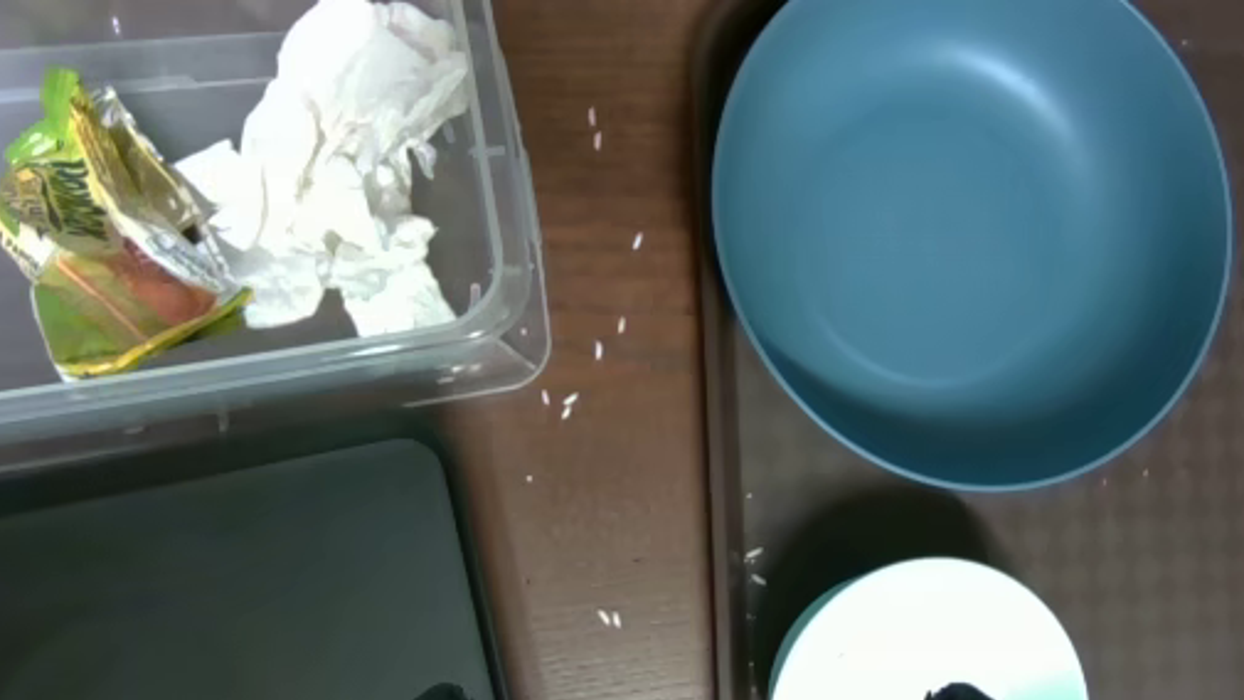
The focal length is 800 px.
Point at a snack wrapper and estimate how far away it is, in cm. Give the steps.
Pixel: (89, 208)
Endpoints: (18, 261), (174, 172)
Size in pixels = √((174 − 18)² + (261 − 172)²) = 180 px
Actual size ≈ 5.5 cm
Distance = focal length × actual size ÷ size in pixels = 800 × 5.5 ÷ 180 = 24.4 cm
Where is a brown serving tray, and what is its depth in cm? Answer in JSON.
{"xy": [1151, 545], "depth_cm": 34.7}
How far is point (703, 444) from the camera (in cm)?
31.7
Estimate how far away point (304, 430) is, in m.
0.29
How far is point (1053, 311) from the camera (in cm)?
34.1
